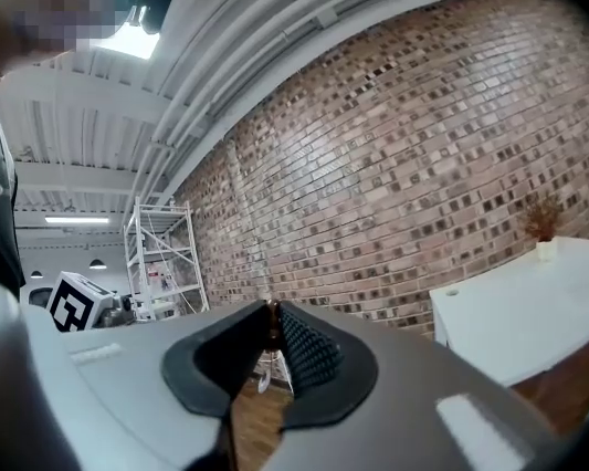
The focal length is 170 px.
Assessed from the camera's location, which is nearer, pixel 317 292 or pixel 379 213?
pixel 379 213

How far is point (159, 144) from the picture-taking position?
4.224 ft

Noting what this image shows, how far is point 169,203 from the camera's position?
2153 mm

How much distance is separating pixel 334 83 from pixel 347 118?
29.7 centimetres

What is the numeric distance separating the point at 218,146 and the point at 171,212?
91.4 centimetres

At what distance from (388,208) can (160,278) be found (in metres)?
2.01

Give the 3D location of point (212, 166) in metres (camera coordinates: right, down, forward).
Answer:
(-0.827, -0.702, 1.484)

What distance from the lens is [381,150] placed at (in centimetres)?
75.8

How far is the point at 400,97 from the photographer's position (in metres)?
0.66

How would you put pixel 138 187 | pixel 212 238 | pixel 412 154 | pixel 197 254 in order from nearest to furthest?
pixel 412 154 → pixel 212 238 → pixel 197 254 → pixel 138 187

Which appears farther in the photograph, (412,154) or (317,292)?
(317,292)

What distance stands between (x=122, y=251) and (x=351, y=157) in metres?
5.26

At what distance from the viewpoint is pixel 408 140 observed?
0.68 m

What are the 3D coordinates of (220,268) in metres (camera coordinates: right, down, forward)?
(-0.699, 0.321, 1.487)

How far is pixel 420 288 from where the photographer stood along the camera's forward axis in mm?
721

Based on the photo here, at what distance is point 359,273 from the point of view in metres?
0.87

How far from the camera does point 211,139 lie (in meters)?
1.49

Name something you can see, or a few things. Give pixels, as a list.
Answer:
- table [539, 306]
